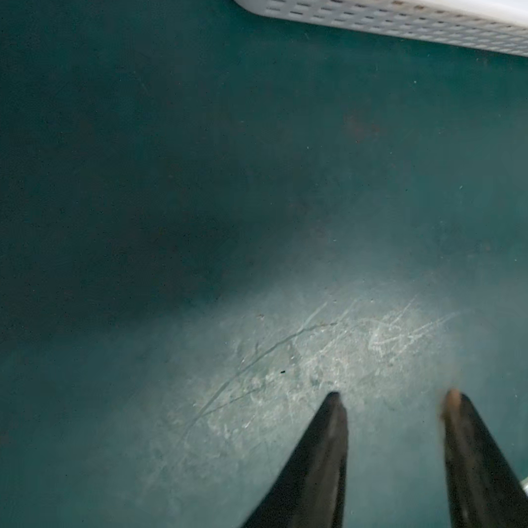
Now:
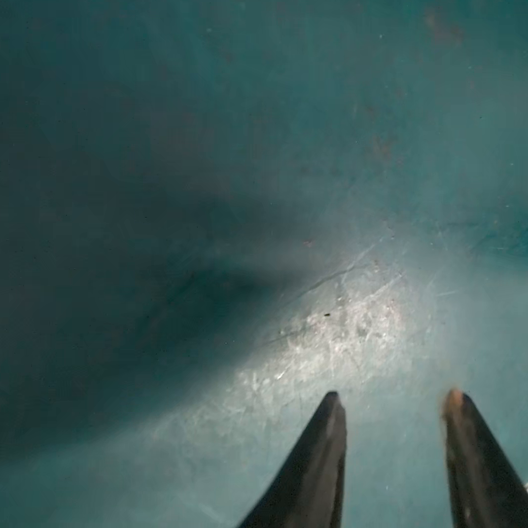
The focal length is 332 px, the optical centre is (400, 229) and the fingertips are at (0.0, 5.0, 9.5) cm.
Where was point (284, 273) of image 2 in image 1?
[244, 342]
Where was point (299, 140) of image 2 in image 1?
[246, 240]
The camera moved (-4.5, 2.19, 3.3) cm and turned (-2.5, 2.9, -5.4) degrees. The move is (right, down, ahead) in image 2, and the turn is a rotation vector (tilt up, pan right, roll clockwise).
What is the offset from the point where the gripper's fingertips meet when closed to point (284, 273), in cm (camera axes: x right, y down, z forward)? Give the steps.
Same point in image 1: (244, 342)
Lens distortion: small
Without the rotation = (244, 342) rotated by (2.5, -2.9, 5.4) degrees = (216, 313)
Parallax in x = 216 - 284 = -68 px
Pixels from centre = 216 - 400 = -184 px
Depth = (focal length · move right - pixels from centre · move ahead) / parallax = (332 · (-4.5) - (-184) · 3.3) / (-68) = (-1494 - (-607.2)) / (-68) = -886.8 / (-68) = 13.0 cm
Right of the camera = (x - centre x) · depth / focal length = (284 - 400) · 13.0 / 332 = -4.5 cm
Down from the camera = (y - centre y) · depth / focal length = (273 - 229) · 13.0 / 332 = 1.7 cm
From the fingertips = (right, down, depth) - fingertips = (-4.5, 1.7, 13.0) - (0.0, 5.0, 9.5) = (-4.5, -3.3, 3.5) cm
Between the fingers? no
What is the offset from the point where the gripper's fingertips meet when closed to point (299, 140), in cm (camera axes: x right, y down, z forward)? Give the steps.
Same point in image 1: (246, 240)
Lens distortion: small
Without the rotation = (246, 240) rotated by (2.5, -2.9, 5.4) degrees = (225, 210)
Parallax in x = 225 - 299 = -74 px
Pixels from centre = 225 - 400 = -175 px
Depth = (focal length · move right - pixels from centre · move ahead) / parallax = (332 · (-4.5) - (-175) · 3.3) / (-74) = (-1494 - (-577.5)) / (-74) = -916.5 / (-74) = 12.4 cm
Right of the camera ≈ -3.7 cm
Down from the camera ≈ -3.1 cm
From the fingertips = (right, down, depth) - fingertips = (-3.7, -3.1, 12.4) - (0.0, 5.0, 9.5) = (-3.7, -8.1, 2.9) cm
Between the fingers? no
